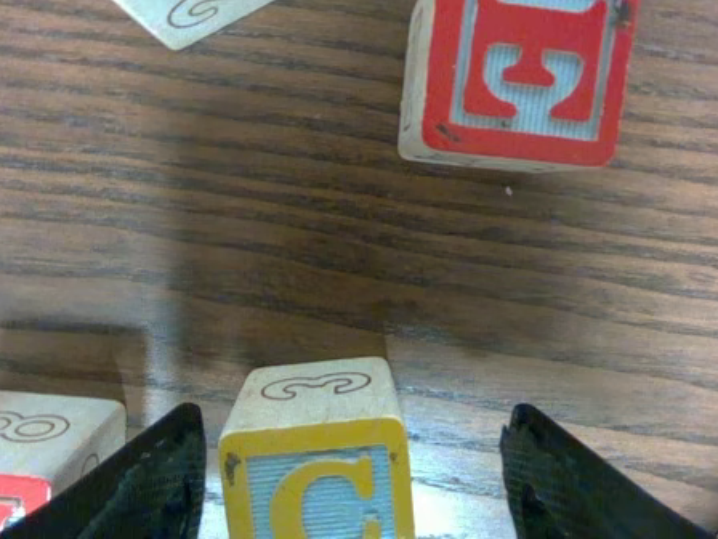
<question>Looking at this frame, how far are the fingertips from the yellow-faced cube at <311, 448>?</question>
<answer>0.6 in</answer>
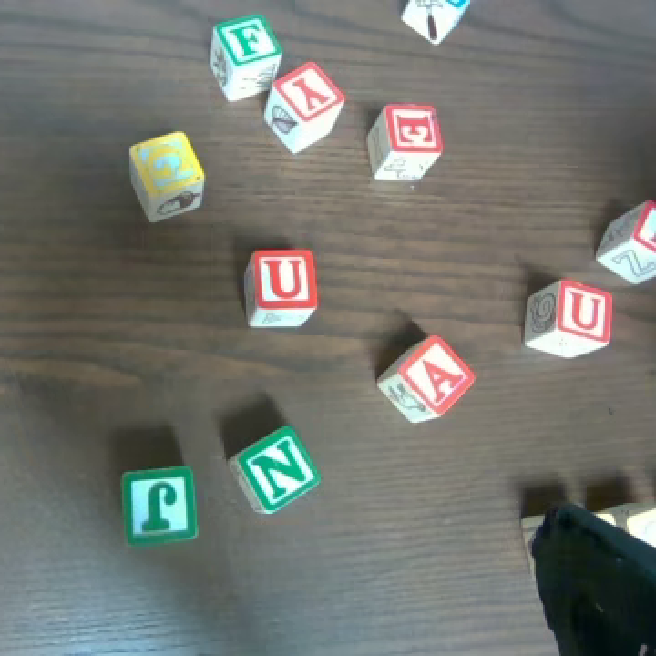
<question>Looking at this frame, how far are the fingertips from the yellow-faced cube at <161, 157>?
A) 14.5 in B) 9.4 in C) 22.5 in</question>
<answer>B</answer>
